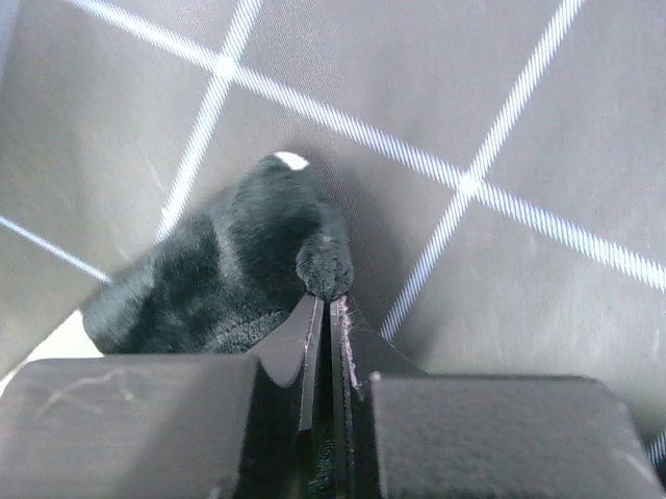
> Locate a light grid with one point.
(500, 125)
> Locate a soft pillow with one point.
I don't see the soft pillow anywhere in the frame.
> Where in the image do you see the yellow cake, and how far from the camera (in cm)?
I can't find the yellow cake in this picture.
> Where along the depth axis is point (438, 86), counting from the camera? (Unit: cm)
About 14.6 cm from the camera.
